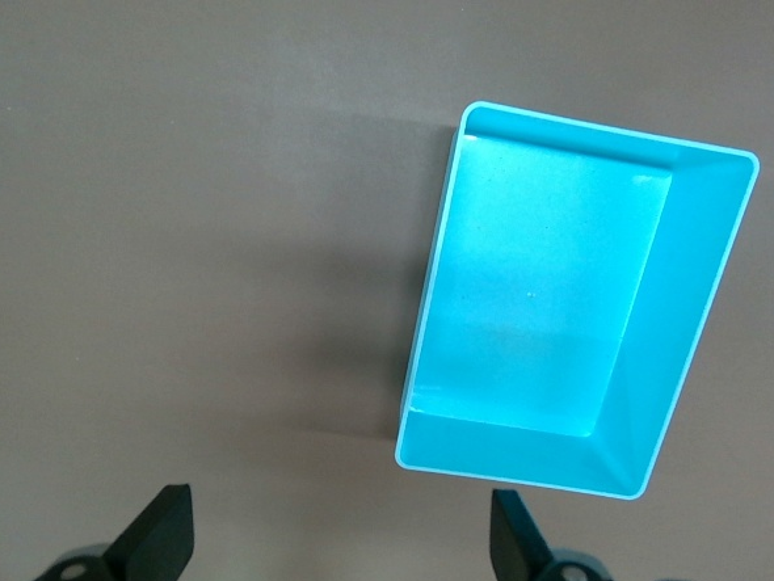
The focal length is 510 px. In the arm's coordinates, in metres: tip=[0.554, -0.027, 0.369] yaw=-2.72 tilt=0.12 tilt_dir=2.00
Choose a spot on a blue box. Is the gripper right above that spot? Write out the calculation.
Blue box: pixel (584, 235)
Going straight down, the gripper lands at: (364, 290)
Error right in the image ~ 0.220 m
Error up in the image ~ 0.053 m
Image right, in the arm's axes = (cos(yaw), sin(yaw)) = (cos(-2.72), sin(-2.72)) = (-0.912, -0.409)
Image up, in the arm's axes = (-sin(yaw), cos(yaw)) = (0.409, -0.912)
Move = error right * image right + error up * image up = 0.220 * (-0.912, -0.409) + 0.053 * (0.409, -0.912) = (-0.179, -0.138) m
Target = tip + move = (0.554, -0.027) + (-0.179, -0.138) = (0.375, -0.165) m
Distance to move = sqrt((-0.179)**2 + (-0.138)**2) = 0.226 m
Lined up (within 0.02 m)? 0.226 >= 0.02, so no
